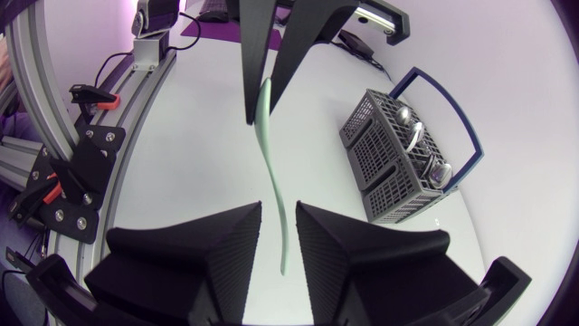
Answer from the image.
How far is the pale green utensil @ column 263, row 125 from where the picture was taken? Somewhere near 0.092 m.
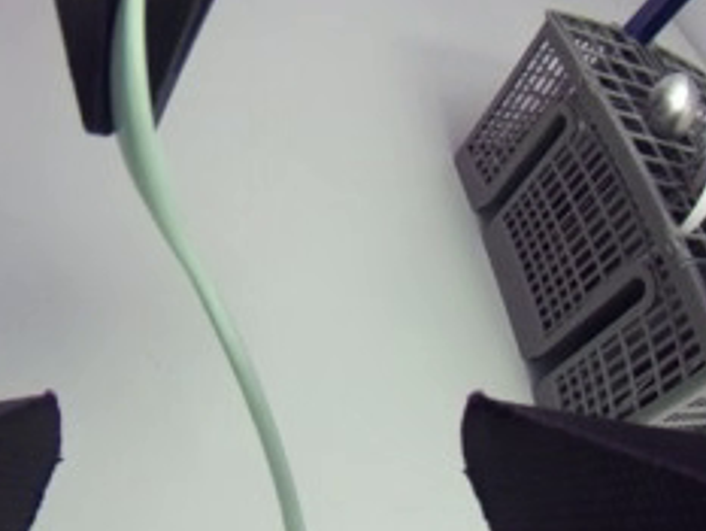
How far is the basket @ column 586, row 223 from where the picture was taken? Somewhere near 0.324 m.
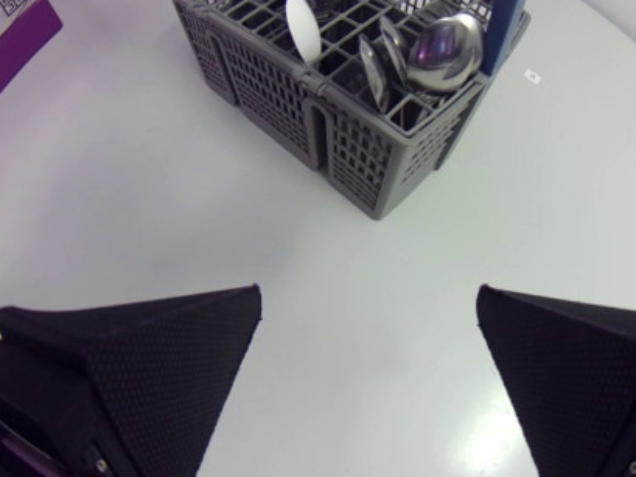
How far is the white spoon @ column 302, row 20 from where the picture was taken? Somewhere near 0.136 m.
